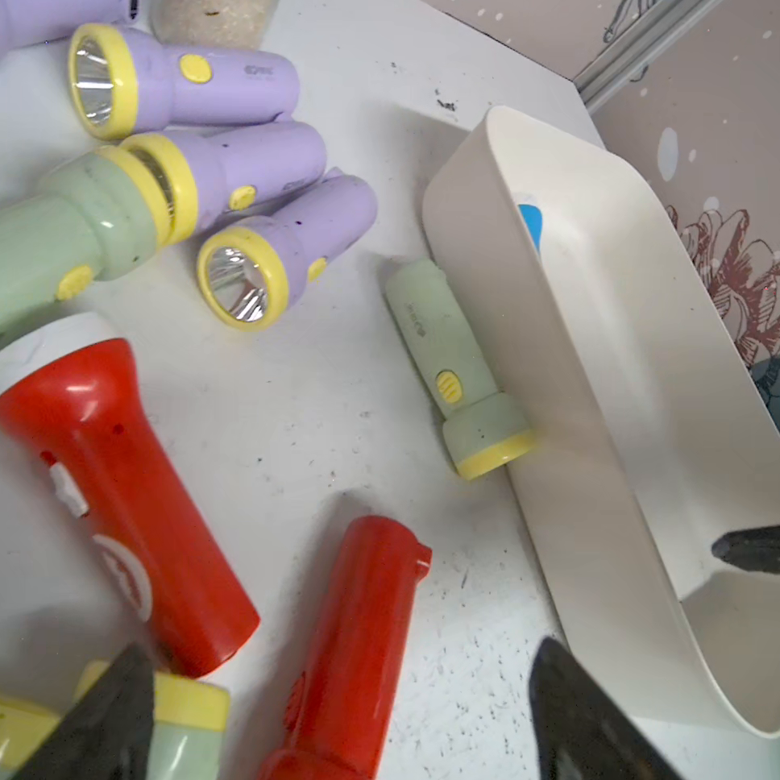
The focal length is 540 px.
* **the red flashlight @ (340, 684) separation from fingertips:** 11.3 cm
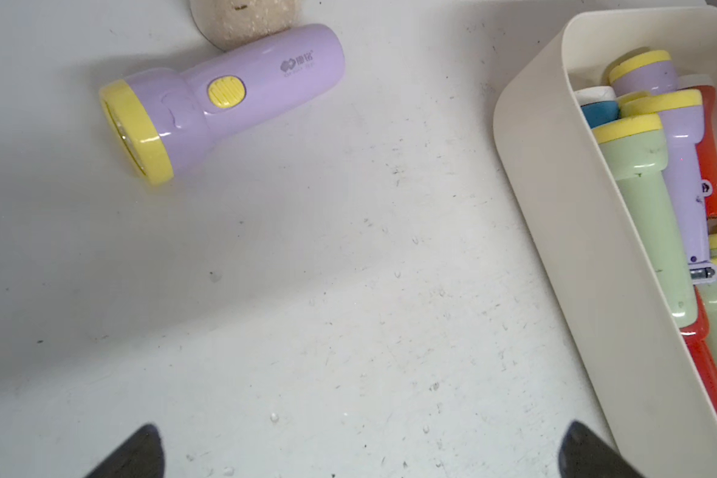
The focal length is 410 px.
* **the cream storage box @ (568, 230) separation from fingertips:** 20.7 cm
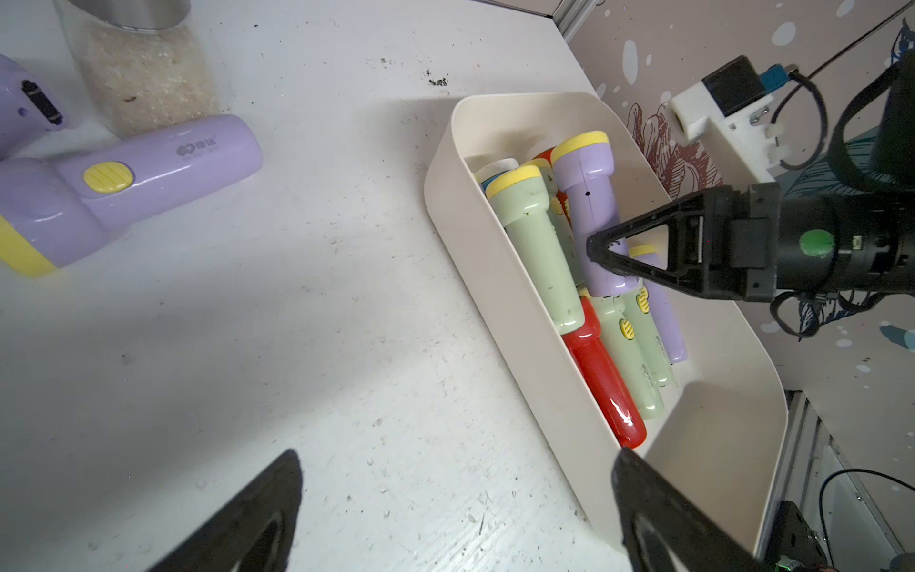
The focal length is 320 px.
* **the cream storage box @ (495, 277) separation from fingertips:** 14.9 cm
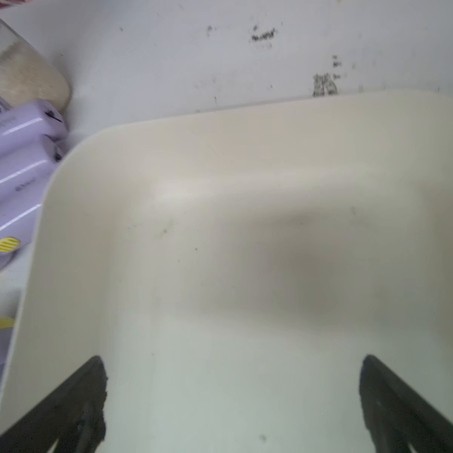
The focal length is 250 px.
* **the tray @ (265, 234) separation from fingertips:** 11.6 cm
